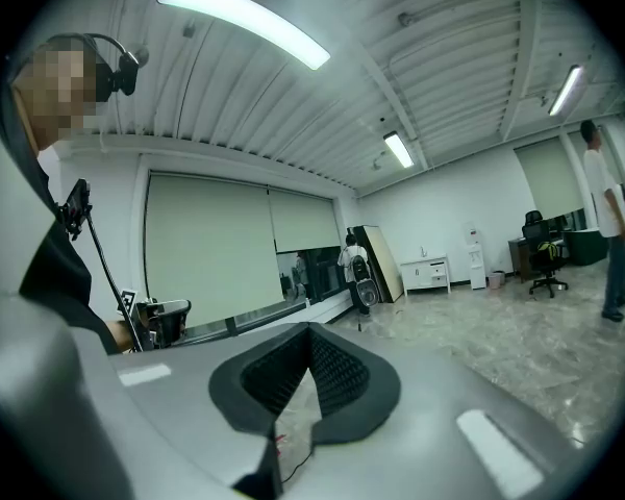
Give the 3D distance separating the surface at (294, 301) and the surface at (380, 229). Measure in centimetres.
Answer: 300
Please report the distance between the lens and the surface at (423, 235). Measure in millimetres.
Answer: 3366
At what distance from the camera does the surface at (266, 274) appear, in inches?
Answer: 93
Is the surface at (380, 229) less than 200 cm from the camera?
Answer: nope
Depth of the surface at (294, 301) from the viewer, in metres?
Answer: 2.73
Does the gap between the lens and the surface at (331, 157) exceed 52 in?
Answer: yep
